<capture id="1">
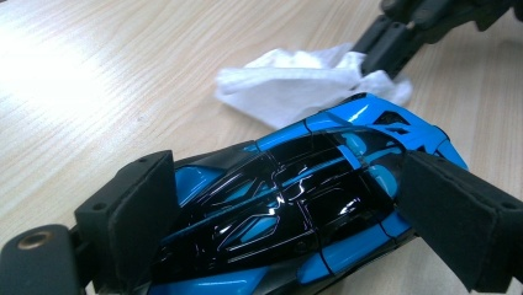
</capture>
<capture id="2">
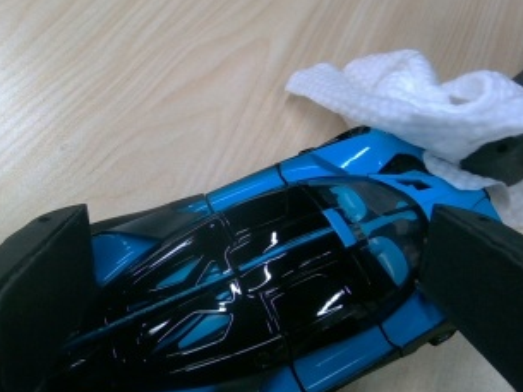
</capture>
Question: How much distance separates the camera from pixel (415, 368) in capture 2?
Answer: 11.5 cm

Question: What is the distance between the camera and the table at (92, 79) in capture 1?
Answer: 17.7 cm

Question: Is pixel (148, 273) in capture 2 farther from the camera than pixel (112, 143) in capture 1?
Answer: no

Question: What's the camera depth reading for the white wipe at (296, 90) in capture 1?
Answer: 12.4 cm

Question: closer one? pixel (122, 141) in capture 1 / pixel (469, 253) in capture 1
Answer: pixel (469, 253) in capture 1

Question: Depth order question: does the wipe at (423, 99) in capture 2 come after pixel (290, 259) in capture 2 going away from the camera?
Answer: yes

